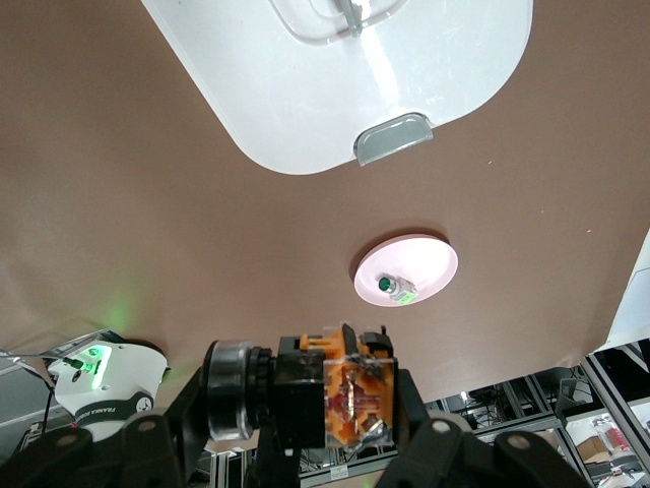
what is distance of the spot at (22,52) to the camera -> approximately 373 millimeters
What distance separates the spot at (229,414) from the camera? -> approximately 126 millimeters
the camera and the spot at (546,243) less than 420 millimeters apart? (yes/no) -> no
